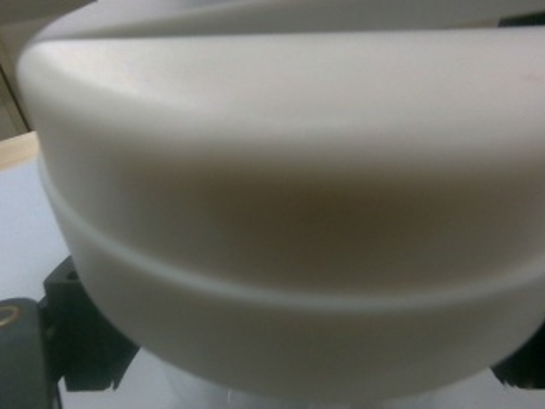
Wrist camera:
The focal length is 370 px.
**Is the gap between the camera and pixel (92, 375) smaller than 3 cm?**
no

**Depth reading at pixel (12, 149)?**
Estimated at 30.6 cm.

**Which is farther out, pixel (11, 295) or pixel (38, 164)?**
Pixel (38, 164) is further.

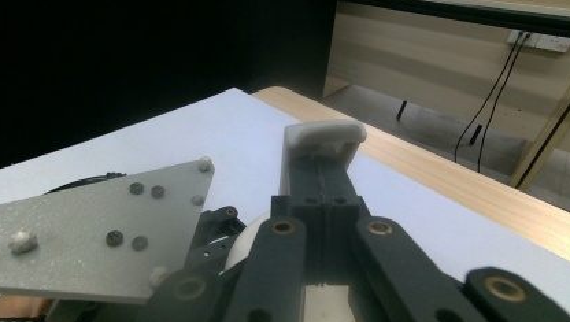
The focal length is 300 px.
**Is the gap between the camera and pixel (382, 88) smaller than 70 cm?**
no

**Depth reading at pixel (55, 232)?**
Estimated at 8.4 cm.

**Which is farther out, pixel (162, 129) or pixel (484, 206)?**
Pixel (162, 129) is further.

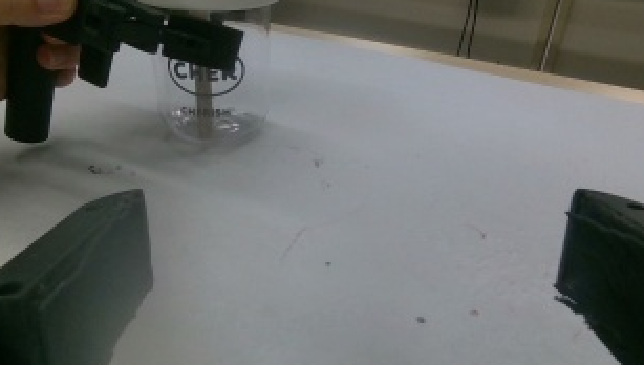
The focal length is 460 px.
**Is the gap between the camera and pixel (116, 173) smaller than 10 cm?**
no

**Depth reading at pixel (439, 229)?**
Estimated at 22.4 cm.

**Which is farther out, pixel (384, 315) or pixel (521, 7)?**
Pixel (521, 7) is further.

